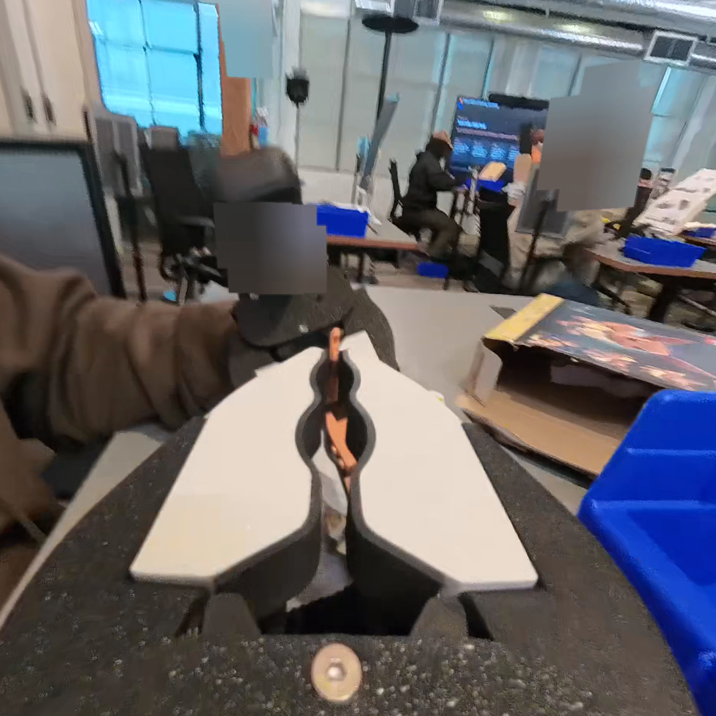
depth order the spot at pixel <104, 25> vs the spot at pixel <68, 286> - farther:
the spot at pixel <104, 25>
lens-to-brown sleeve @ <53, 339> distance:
37.6cm
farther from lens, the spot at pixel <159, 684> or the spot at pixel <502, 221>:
the spot at pixel <502, 221>
